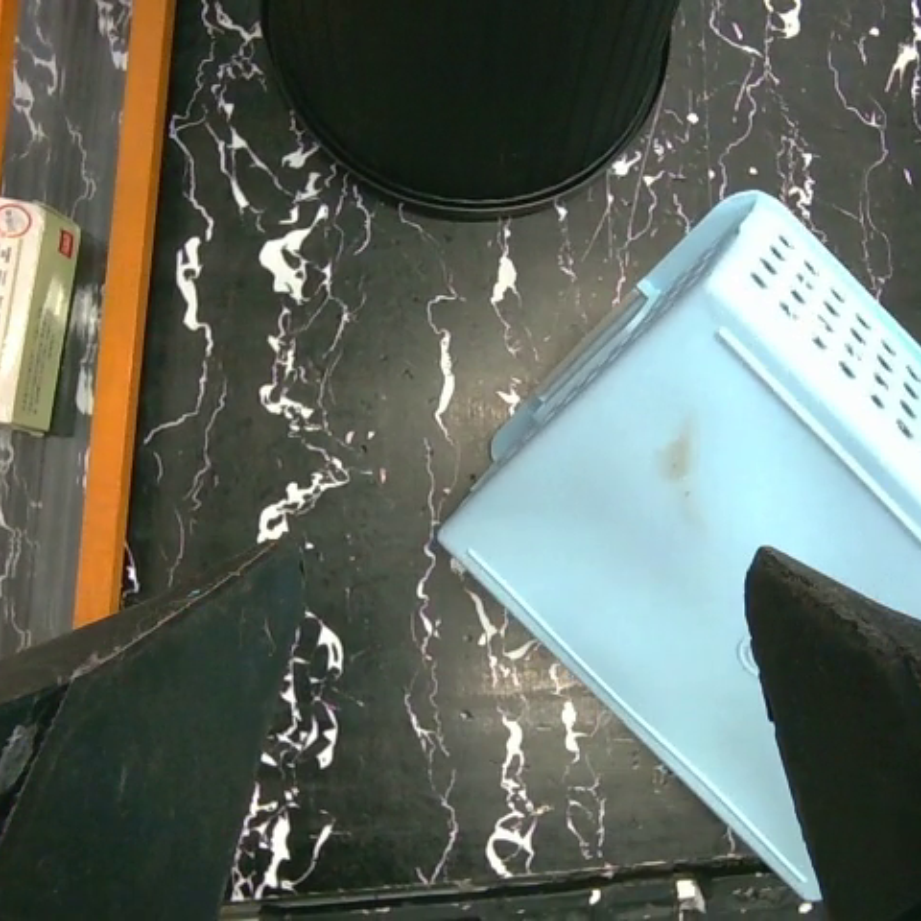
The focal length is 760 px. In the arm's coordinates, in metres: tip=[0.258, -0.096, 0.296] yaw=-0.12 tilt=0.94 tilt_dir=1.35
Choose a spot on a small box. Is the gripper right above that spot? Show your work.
Small box: at (33, 258)
Spot straight below the gripper: (470, 532)
Gap right in the picture: about -0.215 m
Gap up in the picture: about 0.133 m
Picture right, in the arm's axes = (cos(yaw), sin(yaw)) = (cos(-0.12), sin(-0.12)) = (0.993, -0.120)
Picture up, in the arm's axes = (-sin(yaw), cos(yaw)) = (0.120, 0.993)
Move = gap right * picture right + gap up * picture up = -0.215 * (0.993, -0.120) + 0.133 * (0.120, 0.993) = (-0.198, 0.158) m
Target = tip + move = (0.258, -0.096) + (-0.198, 0.158) = (0.060, 0.062) m
Distance to move = sqrt((-0.198)^2 + 0.158^2) = 0.253 m
Lined up (within 0.02 m)? 0.253 >= 0.02, so no
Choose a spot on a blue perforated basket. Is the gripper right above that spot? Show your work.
Blue perforated basket: at (749, 407)
Spot straight below the gripper: (470, 532)
Gap right in the picture: about 0.088 m
Gap up in the picture: about 0.046 m
Picture right, in the arm's axes = (cos(yaw), sin(yaw)) = (cos(-0.12), sin(-0.12)) = (0.993, -0.120)
Picture up, in the arm's axes = (-sin(yaw), cos(yaw)) = (0.120, 0.993)
Move = gap right * picture right + gap up * picture up = 0.088 * (0.993, -0.120) + 0.046 * (0.120, 0.993) = (0.093, 0.035) m
Target = tip + move = (0.258, -0.096) + (0.093, 0.035) = (0.351, -0.061) m
Distance to move = sqrt(0.093^2 + 0.035^2) = 0.099 m
Lined up (within 0.02 m)? 0.099 >= 0.02, so no
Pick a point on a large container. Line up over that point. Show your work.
Large container: at (469, 106)
Spot straight below the gripper: (470, 532)
Gap right in the picture: about -0.004 m
Gap up in the picture: about 0.191 m
Picture right, in the arm's axes = (cos(yaw), sin(yaw)) = (cos(-0.12), sin(-0.12)) = (0.993, -0.120)
Picture up, in the arm's axes = (-sin(yaw), cos(yaw)) = (0.120, 0.993)
Move = gap right * picture right + gap up * picture up = -0.004 * (0.993, -0.120) + 0.191 * (0.120, 0.993) = (0.019, 0.190) m
Target = tip + move = (0.258, -0.096) + (0.019, 0.190) = (0.277, 0.094) m
Distance to move = sqrt(0.019^2 + 0.190^2) = 0.191 m
Lined up before the move (within 0.02 m)? 0.191 >= 0.02, so no
